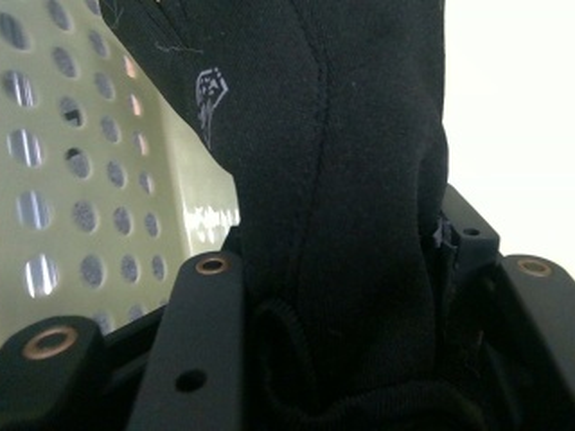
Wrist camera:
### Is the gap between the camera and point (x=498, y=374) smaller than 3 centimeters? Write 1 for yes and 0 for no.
0

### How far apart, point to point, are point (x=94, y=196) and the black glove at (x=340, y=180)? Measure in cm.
My estimate is 8.1 centimeters.

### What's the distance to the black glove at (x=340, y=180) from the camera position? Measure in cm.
Close to 6.6 centimeters.

